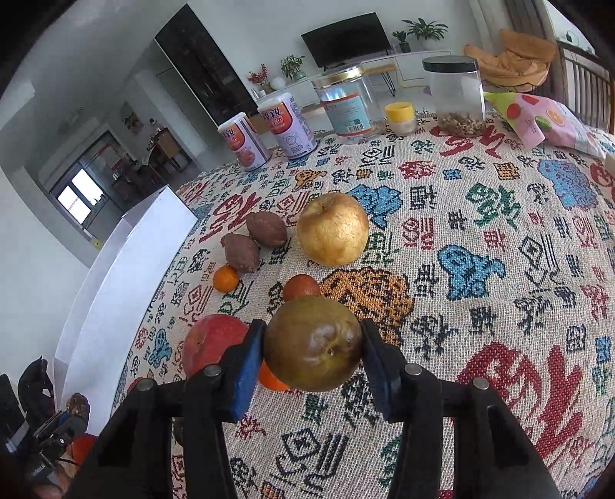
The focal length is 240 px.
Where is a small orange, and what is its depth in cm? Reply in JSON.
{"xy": [226, 278], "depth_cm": 24.3}
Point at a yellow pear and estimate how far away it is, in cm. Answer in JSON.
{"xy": [333, 230], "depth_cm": 17.4}
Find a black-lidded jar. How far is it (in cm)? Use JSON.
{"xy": [456, 96], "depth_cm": 21.7}
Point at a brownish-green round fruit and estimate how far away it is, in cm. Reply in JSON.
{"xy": [313, 344], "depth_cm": 9.1}
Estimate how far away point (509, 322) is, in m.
0.115
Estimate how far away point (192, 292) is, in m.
0.288
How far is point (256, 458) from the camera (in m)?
0.132
